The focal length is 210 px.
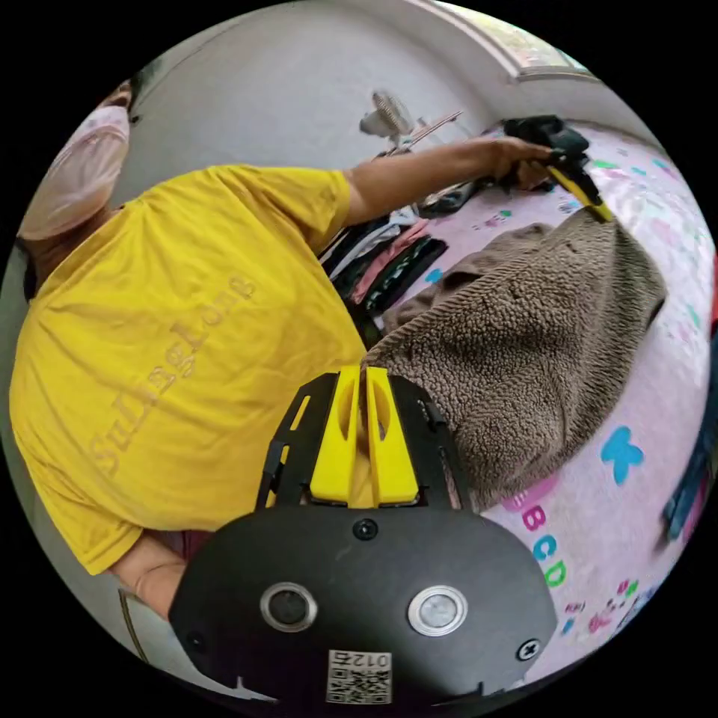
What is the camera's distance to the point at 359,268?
0.494m

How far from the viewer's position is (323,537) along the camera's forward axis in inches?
1.65

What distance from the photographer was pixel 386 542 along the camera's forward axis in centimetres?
4.1

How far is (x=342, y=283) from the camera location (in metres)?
0.511

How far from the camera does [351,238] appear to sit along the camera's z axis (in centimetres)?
43.8
